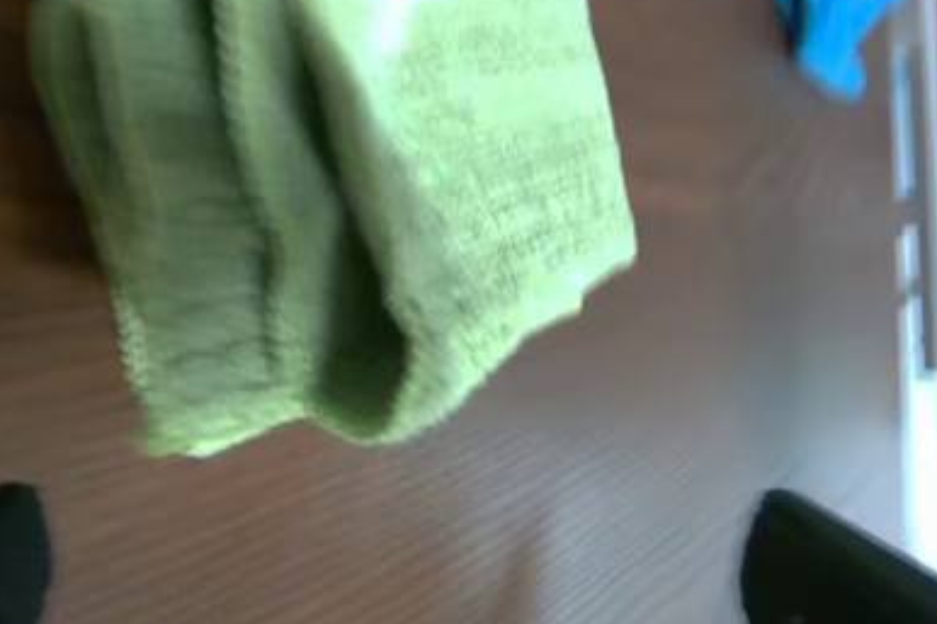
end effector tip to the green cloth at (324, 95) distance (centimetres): 6.5
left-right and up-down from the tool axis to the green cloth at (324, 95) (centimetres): left 0.9, then up 3.9
